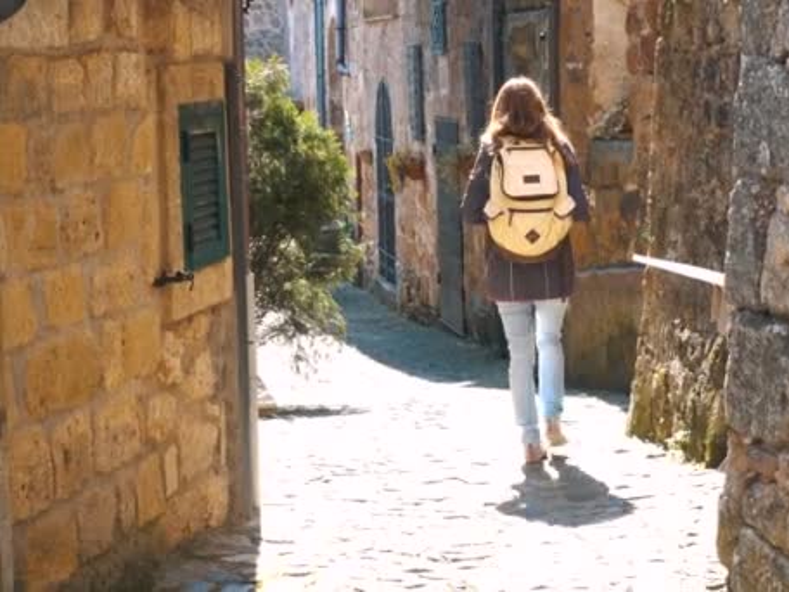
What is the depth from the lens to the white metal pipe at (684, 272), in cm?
586.5
